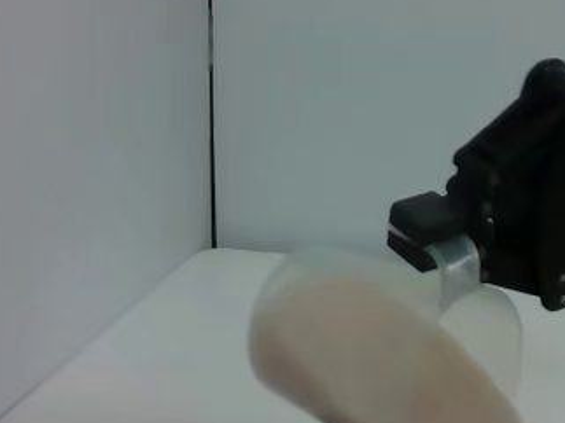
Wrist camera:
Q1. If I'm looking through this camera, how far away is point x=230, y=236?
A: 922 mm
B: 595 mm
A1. A

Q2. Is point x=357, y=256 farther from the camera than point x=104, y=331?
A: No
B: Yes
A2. B

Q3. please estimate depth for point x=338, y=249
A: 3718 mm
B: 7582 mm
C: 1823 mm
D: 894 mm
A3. D

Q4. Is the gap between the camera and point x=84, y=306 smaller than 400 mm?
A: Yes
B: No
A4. B

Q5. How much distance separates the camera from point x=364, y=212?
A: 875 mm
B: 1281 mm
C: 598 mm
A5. A

